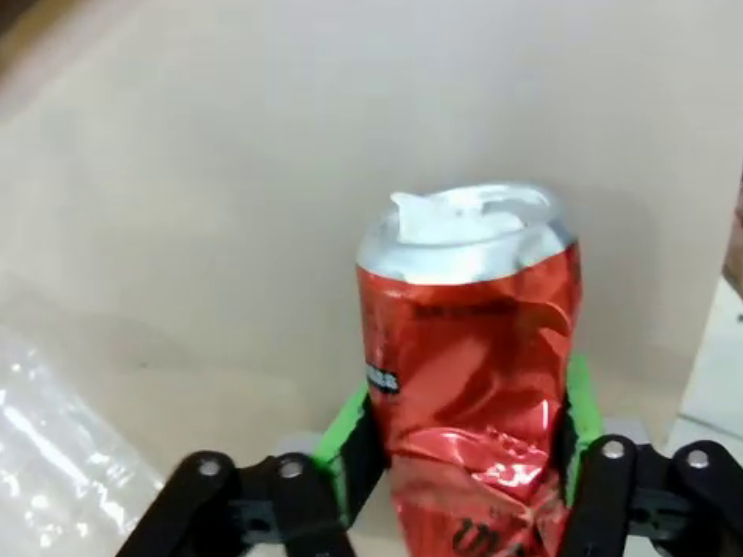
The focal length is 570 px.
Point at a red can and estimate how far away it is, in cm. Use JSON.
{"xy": [467, 269], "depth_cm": 10.9}
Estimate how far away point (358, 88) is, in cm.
15.4
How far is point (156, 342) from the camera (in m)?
0.176
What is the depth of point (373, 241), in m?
0.122
